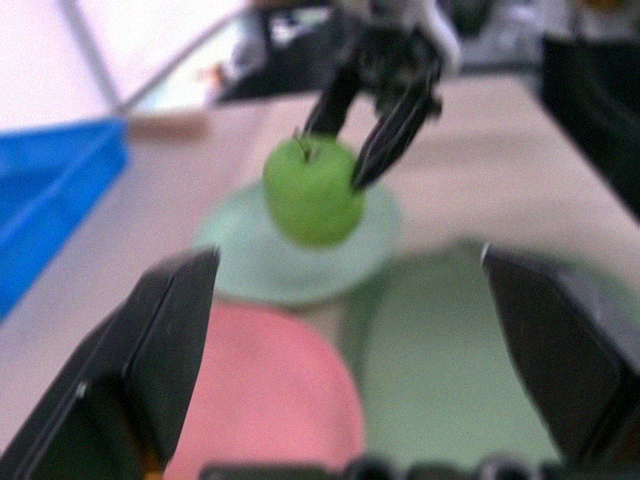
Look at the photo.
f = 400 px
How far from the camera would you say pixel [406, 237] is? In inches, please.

approximately 14.0 inches

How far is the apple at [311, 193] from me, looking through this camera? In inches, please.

approximately 9.5 inches

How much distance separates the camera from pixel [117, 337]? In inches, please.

approximately 2.5 inches

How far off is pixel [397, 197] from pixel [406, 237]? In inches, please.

approximately 2.6 inches

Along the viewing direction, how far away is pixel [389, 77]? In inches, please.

approximately 10.2 inches

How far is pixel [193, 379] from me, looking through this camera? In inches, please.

approximately 3.3 inches

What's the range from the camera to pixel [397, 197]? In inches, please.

approximately 16.0 inches

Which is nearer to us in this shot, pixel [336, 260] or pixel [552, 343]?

pixel [552, 343]

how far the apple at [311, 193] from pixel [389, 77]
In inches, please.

approximately 3.8 inches

